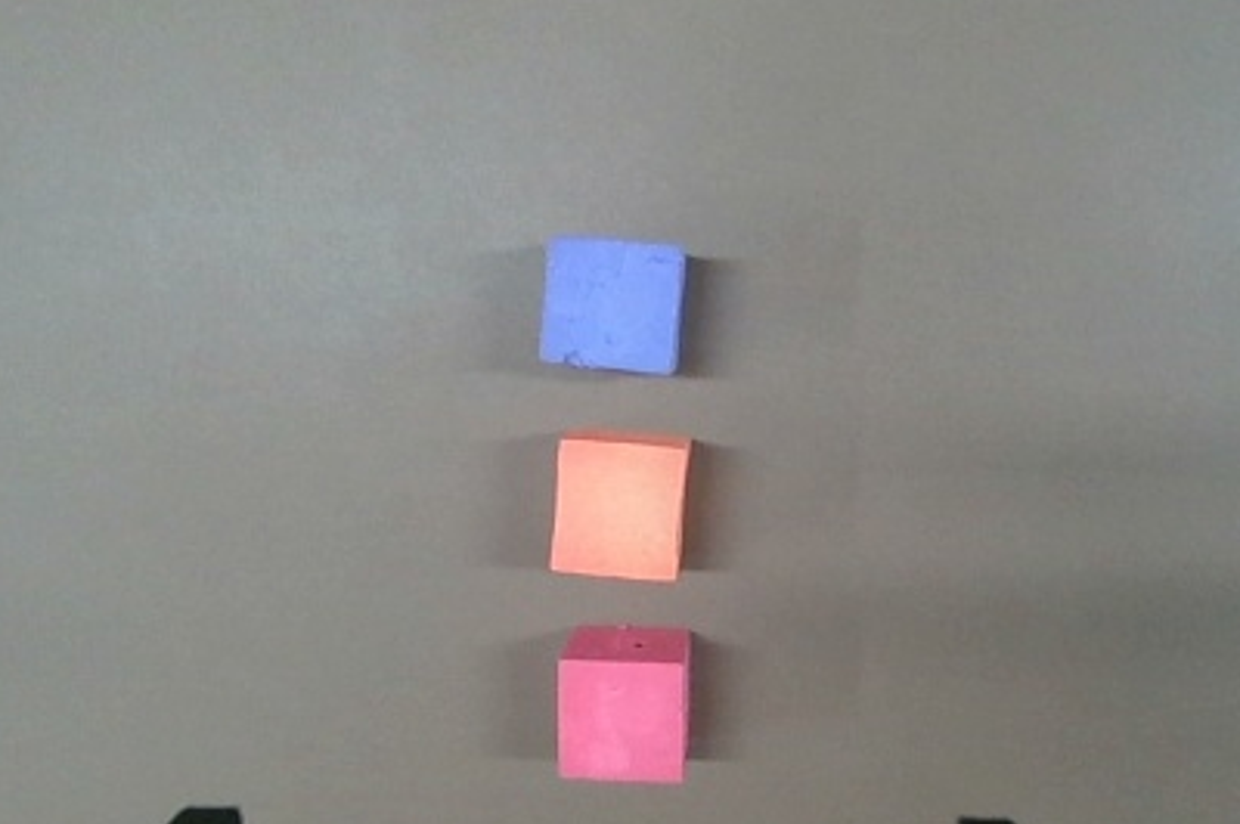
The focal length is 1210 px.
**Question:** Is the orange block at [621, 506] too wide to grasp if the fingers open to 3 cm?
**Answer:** yes

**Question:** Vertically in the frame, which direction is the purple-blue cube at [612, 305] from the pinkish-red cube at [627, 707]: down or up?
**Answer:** up

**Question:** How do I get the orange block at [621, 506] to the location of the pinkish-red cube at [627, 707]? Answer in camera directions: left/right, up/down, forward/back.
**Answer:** right by 0.3 cm / down by 9.6 cm / forward by 0.6 cm

